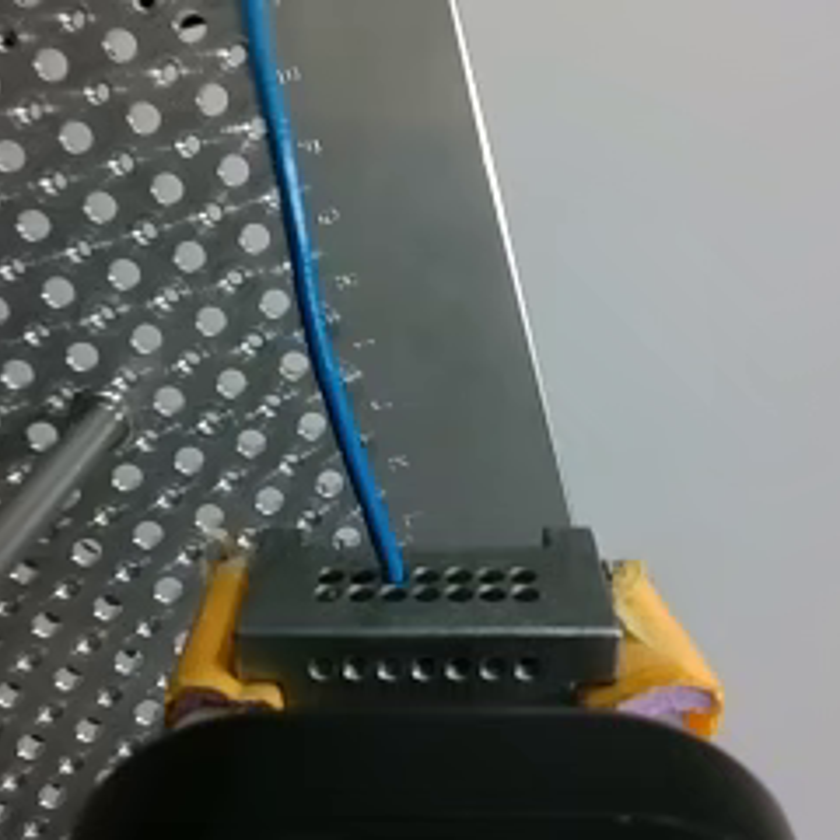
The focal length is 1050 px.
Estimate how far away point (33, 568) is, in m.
0.339
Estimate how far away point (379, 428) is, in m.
0.331
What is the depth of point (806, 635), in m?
0.367
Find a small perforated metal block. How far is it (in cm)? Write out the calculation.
Pixel: (491, 635)
Edges: (239, 620), (610, 616)
Size in pixels = sqrt((610 - 239)^2 + (620 - 616)^2) = 371 px
Real size: about 4.0 cm
Distance = focal length * real size / size in pixels = 1050 * 4.0 / 371 = 11.3 cm
